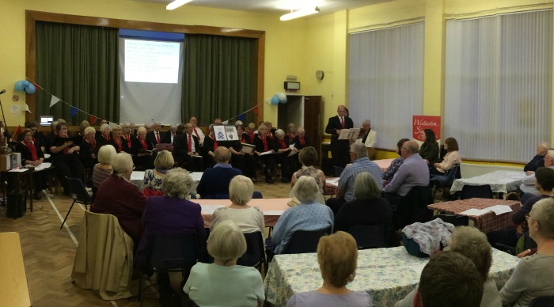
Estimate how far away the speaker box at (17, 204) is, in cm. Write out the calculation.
Endpoints: (16, 190), (16, 218)
Actual size ≈ 38.0 cm
Size in the image = 218 - 190 = 28 px
Focal length ≈ 580 px
Depth = focal length * actual size / size in the image = 580 * 38.0 / 28 = 787.1 cm
